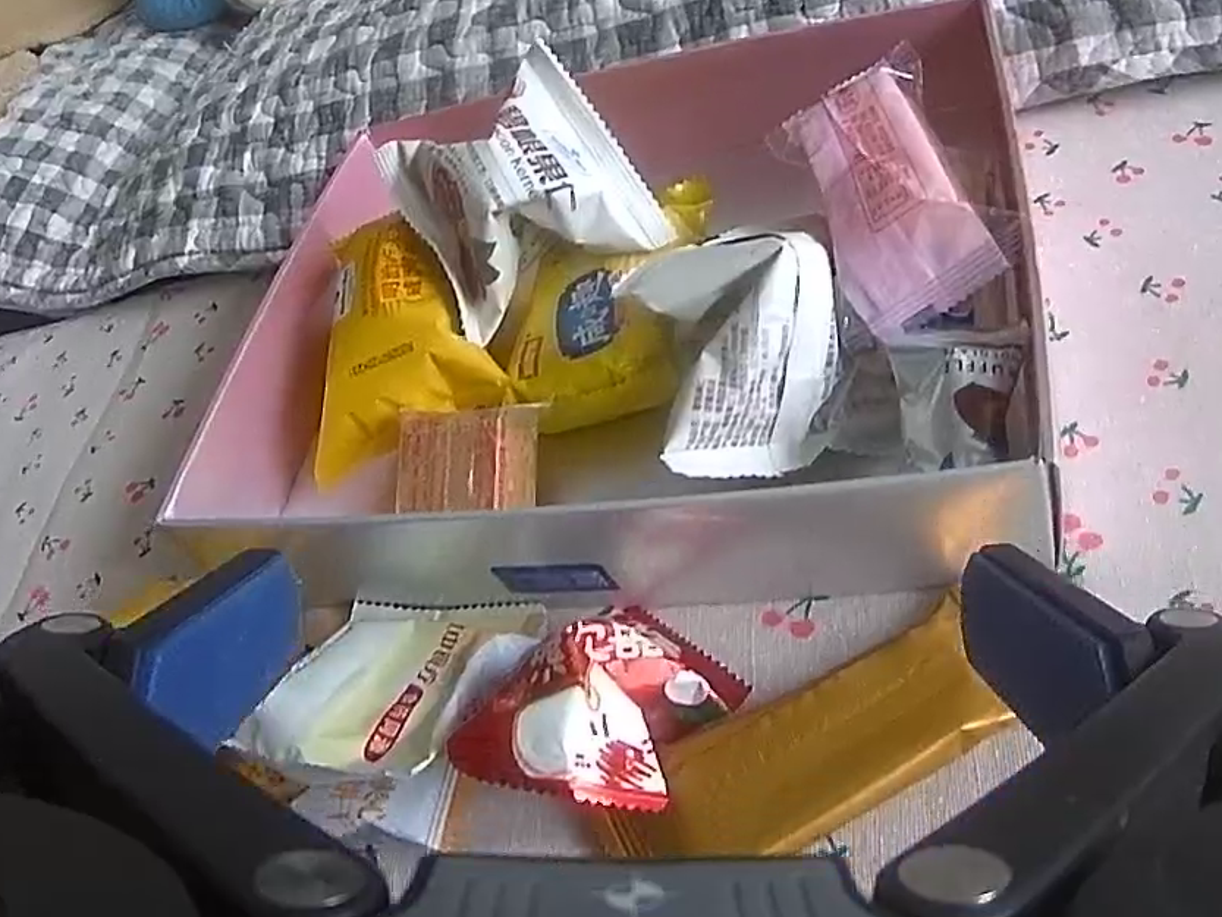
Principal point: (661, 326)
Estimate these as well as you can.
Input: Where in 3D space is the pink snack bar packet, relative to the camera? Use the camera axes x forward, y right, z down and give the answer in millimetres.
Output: (268, 71, -15)
